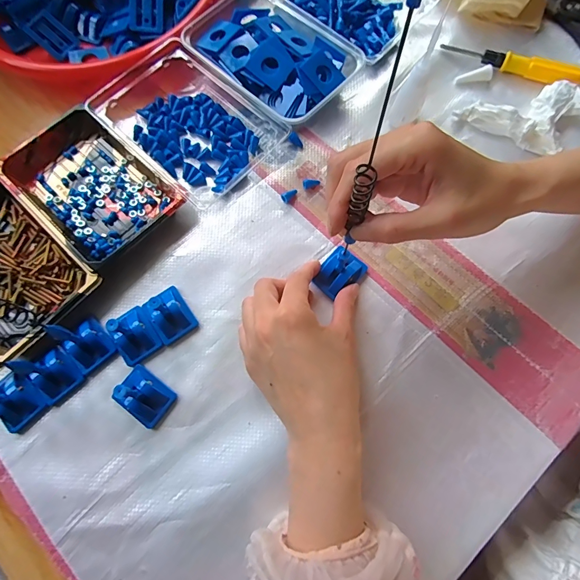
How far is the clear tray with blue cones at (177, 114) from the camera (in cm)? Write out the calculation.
Edges: (137, 64), (269, 166)
True span ≈ 16.6 cm
Apparent span = √((269 - 137)² + (166 - 64)²) = 167 px
Focal length ≈ 380 px
Distance = focal length × true span / apparent span = 380 × 16.6 / 167 = 37.8 cm
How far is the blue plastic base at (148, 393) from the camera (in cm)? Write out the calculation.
Edges: (124, 379), (166, 415)
True span ≈ 4.4 cm
Apparent span = √((166 - 124)² + (415 - 379)²) = 55 px
Distance = focal length × true span / apparent span = 380 × 4.4 / 55 = 30.4 cm
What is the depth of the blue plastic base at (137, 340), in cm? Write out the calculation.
Edges: (120, 315), (147, 358)
True span ≈ 4.2 cm
Apparent span = √((147 - 120)² + (358 - 315)²) = 51 px
Distance = focal length × true span / apparent span = 380 × 4.2 / 51 = 31.3 cm
